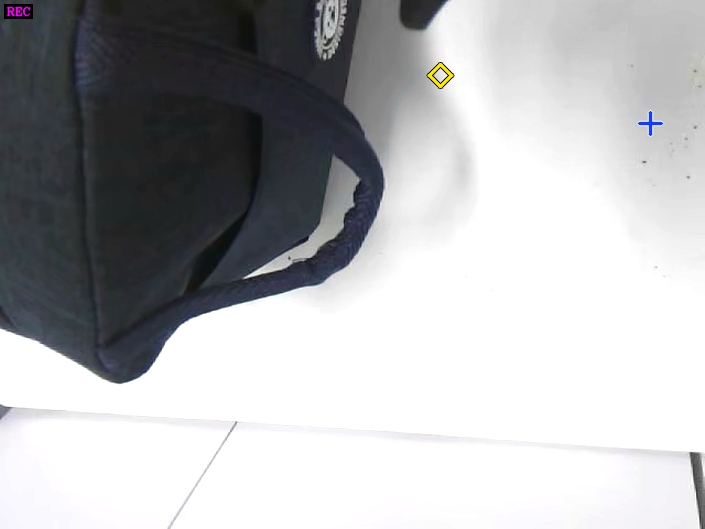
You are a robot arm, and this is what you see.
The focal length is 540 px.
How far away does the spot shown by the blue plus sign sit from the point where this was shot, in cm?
23.5 centimeters
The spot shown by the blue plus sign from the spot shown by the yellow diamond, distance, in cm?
9.4 centimeters
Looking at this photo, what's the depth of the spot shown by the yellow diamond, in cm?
25.5 centimeters
